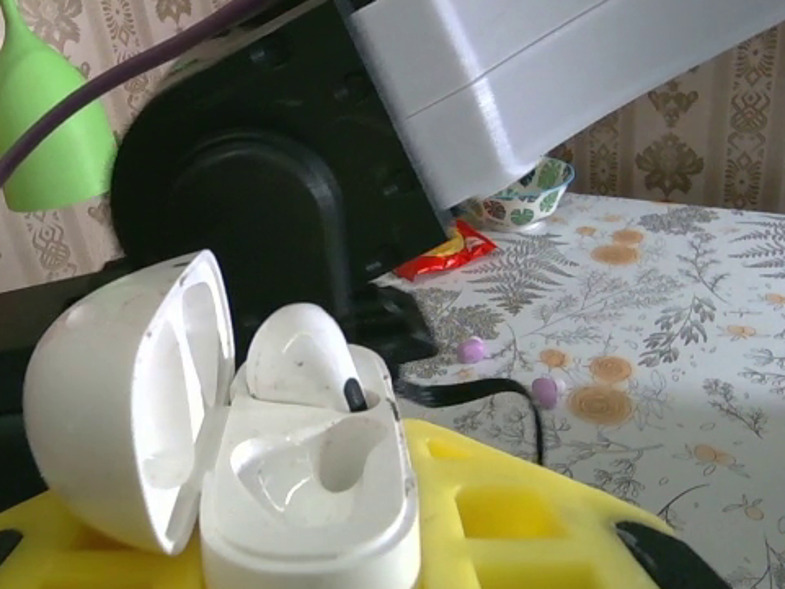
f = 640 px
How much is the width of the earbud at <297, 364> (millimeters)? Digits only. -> 12
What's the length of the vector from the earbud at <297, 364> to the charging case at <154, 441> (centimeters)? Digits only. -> 2.2
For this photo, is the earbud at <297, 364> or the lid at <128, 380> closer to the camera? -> lid
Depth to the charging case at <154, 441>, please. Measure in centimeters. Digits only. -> 5.5
